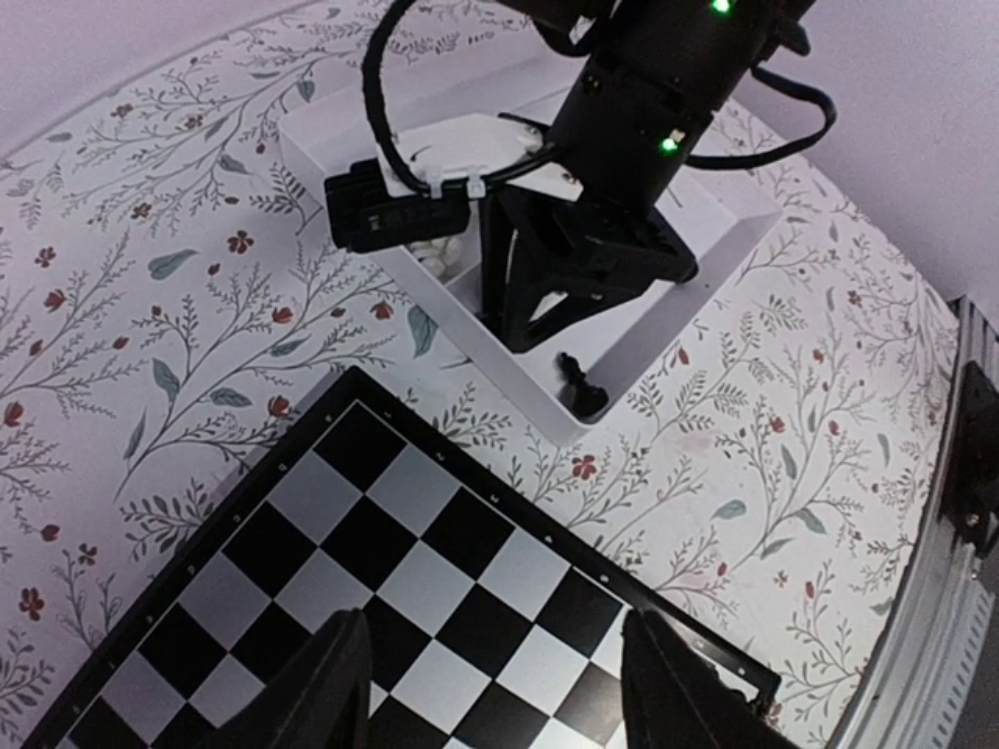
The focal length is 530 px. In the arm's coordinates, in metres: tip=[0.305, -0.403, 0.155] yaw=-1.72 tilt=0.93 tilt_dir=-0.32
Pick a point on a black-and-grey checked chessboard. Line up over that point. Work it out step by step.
Black-and-grey checked chessboard: at (494, 612)
Spot straight below the gripper: (428, 625)
Offset right in the picture ≈ 0.029 m
Offset up in the picture ≈ 0.005 m
Picture right, in the arm's axes = (cos(yaw), sin(yaw)) = (cos(-1.72), sin(-1.72)) = (-0.149, -0.989)
Picture up, in the arm's axes = (-sin(yaw), cos(yaw)) = (0.989, -0.149)
Move = offset right · picture right + offset up · picture up = 0.029 · (-0.149, -0.989) + 0.005 · (0.989, -0.149) = (0.001, -0.029) m
Goal = tip + move = (0.305, -0.403) + (0.001, -0.029) = (0.306, -0.432) m
Distance to move = √(0.001² + (-0.029)²) = 0.029 m
Already lined up (within 0.02 m)? 0.029 ≥ 0.02, so no
